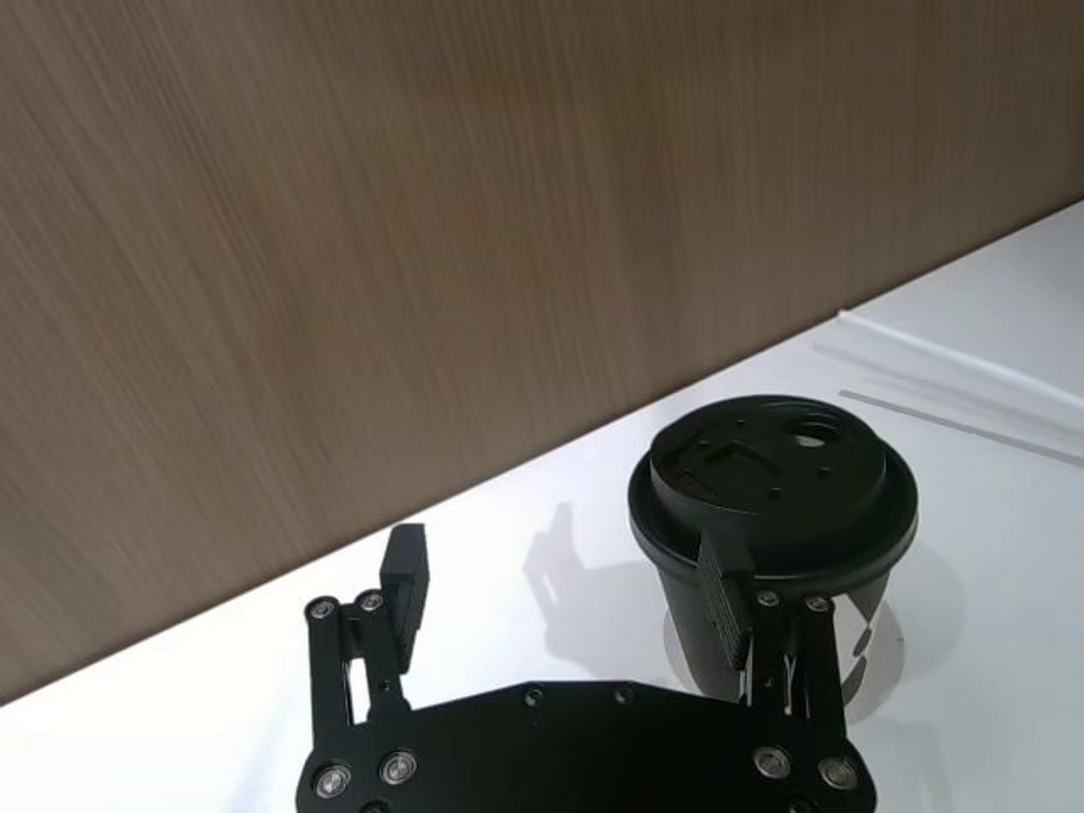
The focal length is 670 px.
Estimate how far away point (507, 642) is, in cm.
30.6
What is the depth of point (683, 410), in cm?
43.6
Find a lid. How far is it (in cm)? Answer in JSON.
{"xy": [785, 475], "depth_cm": 19.9}
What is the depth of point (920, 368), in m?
0.425
